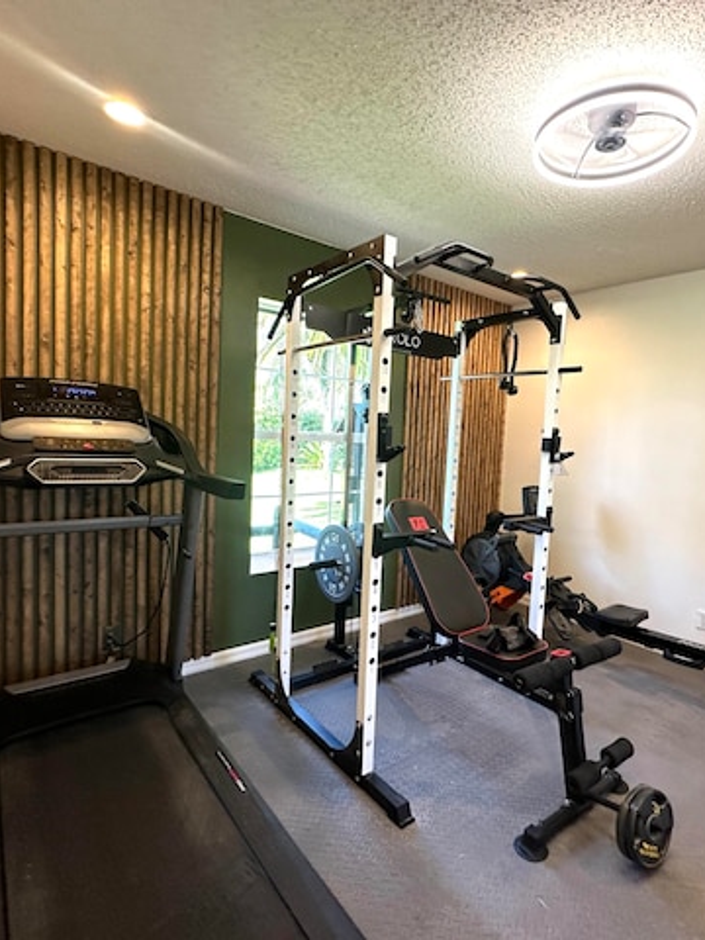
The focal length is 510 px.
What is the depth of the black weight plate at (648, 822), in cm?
174.8
